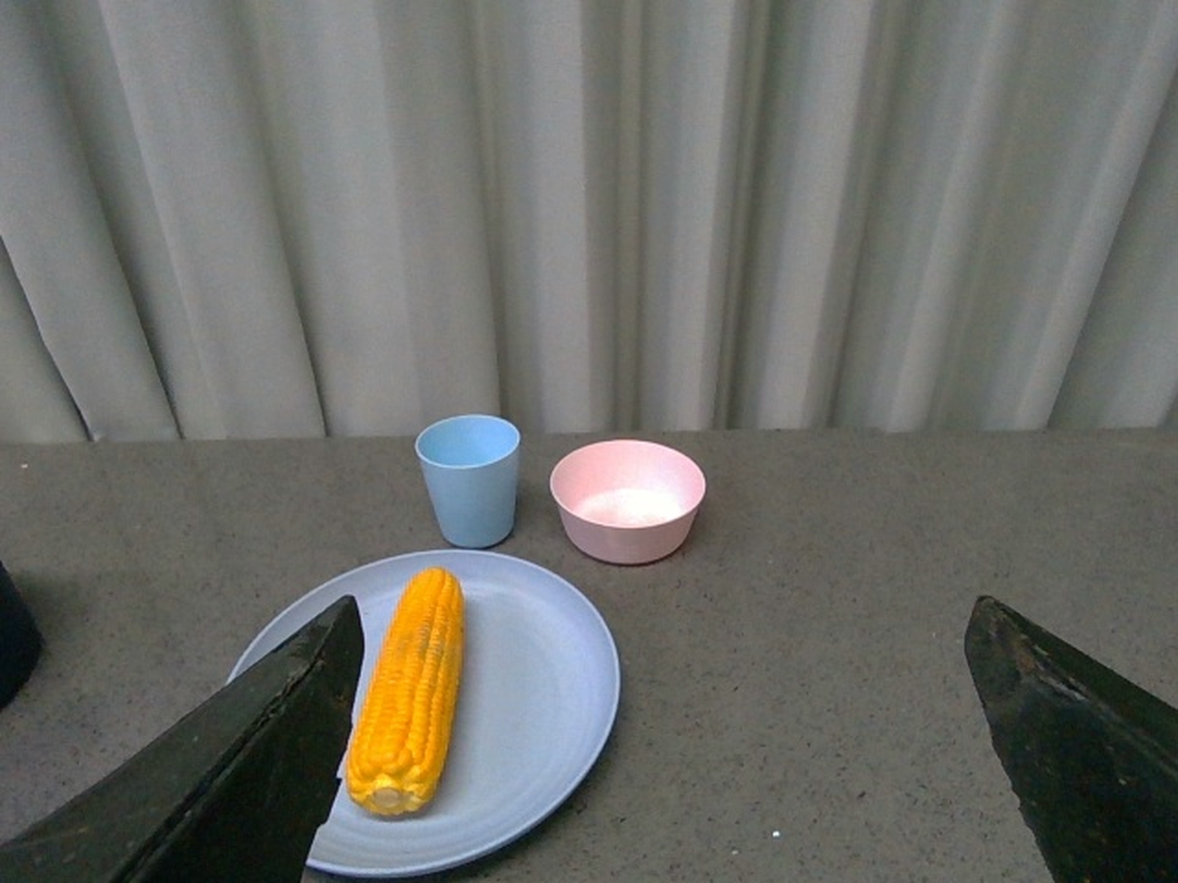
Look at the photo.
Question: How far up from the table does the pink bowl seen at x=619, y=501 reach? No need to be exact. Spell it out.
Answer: Two inches.

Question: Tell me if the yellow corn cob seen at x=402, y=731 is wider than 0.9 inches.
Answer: Yes.

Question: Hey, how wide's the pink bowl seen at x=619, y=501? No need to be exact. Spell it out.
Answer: Four inches.

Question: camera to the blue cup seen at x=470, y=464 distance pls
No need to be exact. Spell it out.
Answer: Twenty-three inches.

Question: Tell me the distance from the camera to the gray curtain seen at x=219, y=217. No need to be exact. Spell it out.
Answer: Twenty-three inches.

